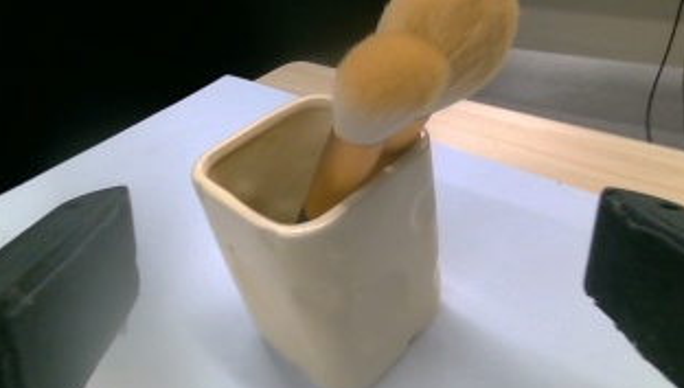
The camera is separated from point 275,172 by 236 mm.
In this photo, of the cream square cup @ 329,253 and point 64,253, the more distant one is the cream square cup @ 329,253.
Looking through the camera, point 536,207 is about 300 mm away.
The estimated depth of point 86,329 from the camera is 72 mm.
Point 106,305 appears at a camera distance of 77 mm.
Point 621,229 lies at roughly 83 mm from the camera.
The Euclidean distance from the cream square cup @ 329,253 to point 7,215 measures 371 mm.
